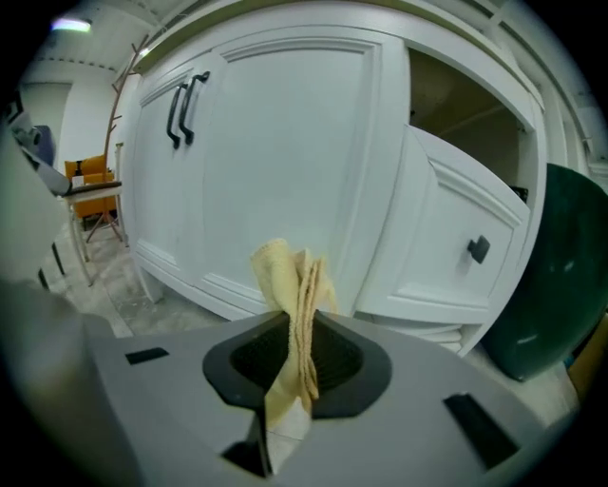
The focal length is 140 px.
Give the depth of the cloth relative to the camera. (Unit: centimeters) No need to be exact.

10 centimetres.

